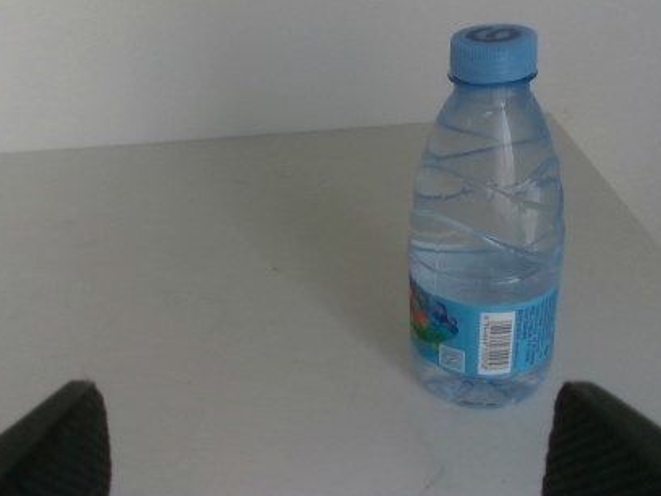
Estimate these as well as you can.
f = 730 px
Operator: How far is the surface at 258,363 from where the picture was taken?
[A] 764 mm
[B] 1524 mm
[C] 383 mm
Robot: [C]
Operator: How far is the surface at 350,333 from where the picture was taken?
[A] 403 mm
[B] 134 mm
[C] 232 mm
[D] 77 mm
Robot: [A]
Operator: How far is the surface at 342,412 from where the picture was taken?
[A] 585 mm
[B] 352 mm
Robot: [B]
